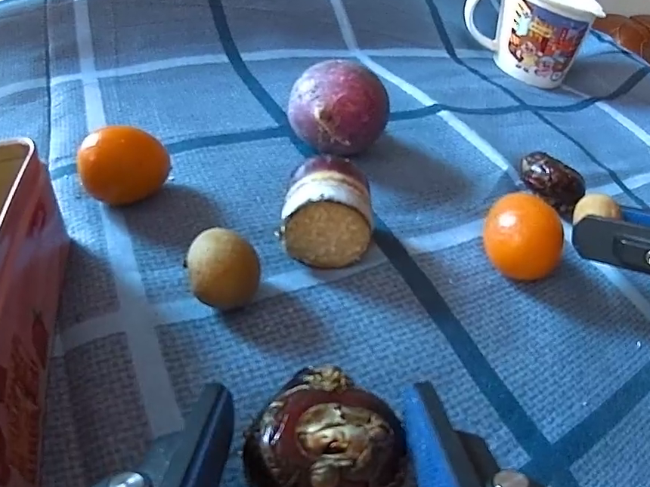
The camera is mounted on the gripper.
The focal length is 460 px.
Operator: If the robot turned its wrist camera as little as possible so that the open pink tin seen at (22, 291) just slipped out of view, would it turn right or left?
Robot: right
Operator: A guess about which side of the longan the purple passion fruit seen at (339, 106) is on turned out correct. Which side was guessed, right or left?
Robot: right
Operator: Suppose a tracker confused the two and placed the purple passion fruit seen at (339, 106) at the longan's location. In the image, is its error toward the left or right?
Robot: left
Operator: Would a gripper nudging the open pink tin seen at (22, 291) straight to the image's closest side edge push it right or left?
Robot: left
